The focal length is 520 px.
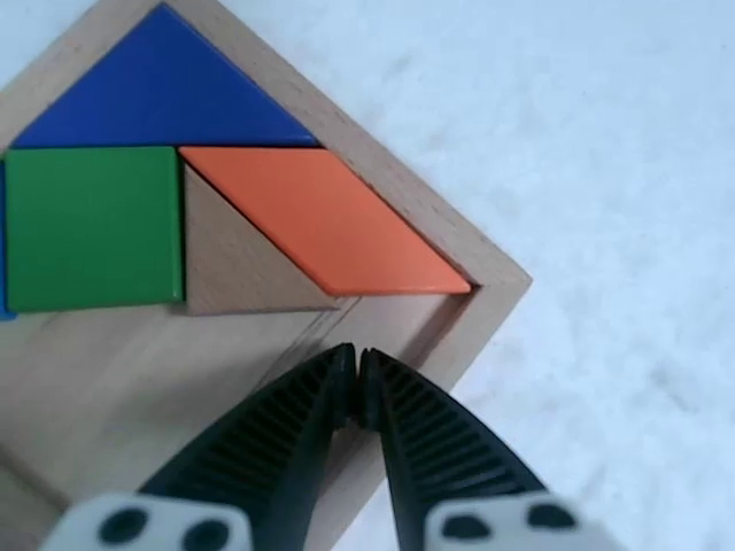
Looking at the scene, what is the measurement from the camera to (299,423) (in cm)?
9.5

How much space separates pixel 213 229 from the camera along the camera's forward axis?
115 mm

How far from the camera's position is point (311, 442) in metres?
0.094

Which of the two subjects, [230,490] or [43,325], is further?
[43,325]

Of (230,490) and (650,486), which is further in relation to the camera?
(650,486)

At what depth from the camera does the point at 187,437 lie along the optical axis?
11.6cm

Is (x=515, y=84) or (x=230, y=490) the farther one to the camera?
(x=515, y=84)

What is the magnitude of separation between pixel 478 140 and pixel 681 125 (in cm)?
5.8

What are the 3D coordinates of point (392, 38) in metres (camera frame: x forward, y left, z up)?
(0.131, -0.003, 0.060)

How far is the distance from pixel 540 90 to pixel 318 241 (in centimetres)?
7.2

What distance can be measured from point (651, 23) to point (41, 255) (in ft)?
0.534

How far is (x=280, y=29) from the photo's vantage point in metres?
0.126

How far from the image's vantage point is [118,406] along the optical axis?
0.114m

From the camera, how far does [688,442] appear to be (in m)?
0.135

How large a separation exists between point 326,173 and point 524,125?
5.4 centimetres

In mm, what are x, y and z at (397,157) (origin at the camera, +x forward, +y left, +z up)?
(129, -5, 29)

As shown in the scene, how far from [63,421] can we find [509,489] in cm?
9.3

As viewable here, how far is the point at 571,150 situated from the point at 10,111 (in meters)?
0.132

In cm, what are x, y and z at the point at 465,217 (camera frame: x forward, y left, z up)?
(13.0, -2.2, 1.5)

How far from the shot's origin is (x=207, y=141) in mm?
115

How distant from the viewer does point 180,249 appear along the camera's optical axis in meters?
0.114
